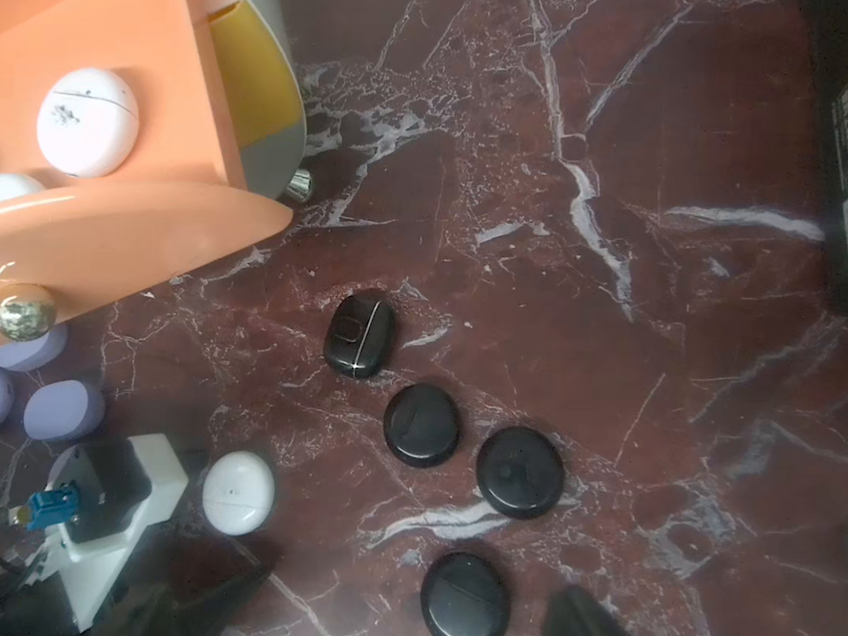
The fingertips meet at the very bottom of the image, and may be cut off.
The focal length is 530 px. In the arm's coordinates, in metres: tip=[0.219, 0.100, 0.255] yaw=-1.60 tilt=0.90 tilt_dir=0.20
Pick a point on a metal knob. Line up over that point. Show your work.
Metal knob: at (24, 314)
Going straight down, the gripper lands at: (463, 572)
Error right in the picture ≈ -0.149 m
Error up in the picture ≈ 0.088 m
Picture right, in the arm's axes = (cos(yaw), sin(yaw)) = (cos(-1.60), sin(-1.60)) = (-0.029, -1.000)
Picture up, in the arm's axes = (-sin(yaw), cos(yaw)) = (1.000, -0.029)
Move = error right × picture right + error up × picture up = -0.149 × (-0.029, -1.000) + 0.088 × (1.000, -0.029) = (0.092, 0.146) m
Goal = tip + move = (0.219, 0.100) + (0.092, 0.146) = (0.311, 0.246) m
Length of the move = √(0.092² + 0.146²) = 0.173 m
Lined up already (within 0.02 m)? 0.173 ≥ 0.02, so no
